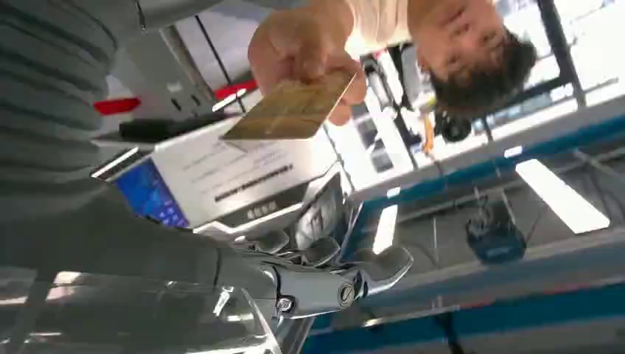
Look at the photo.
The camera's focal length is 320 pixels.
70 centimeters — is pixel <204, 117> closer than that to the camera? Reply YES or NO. NO
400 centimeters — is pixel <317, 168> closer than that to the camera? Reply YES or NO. NO
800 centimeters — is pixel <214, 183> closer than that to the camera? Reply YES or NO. YES
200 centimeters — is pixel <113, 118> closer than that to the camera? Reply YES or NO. YES
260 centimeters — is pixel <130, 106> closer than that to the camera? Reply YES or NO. YES
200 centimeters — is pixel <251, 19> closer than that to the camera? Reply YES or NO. NO
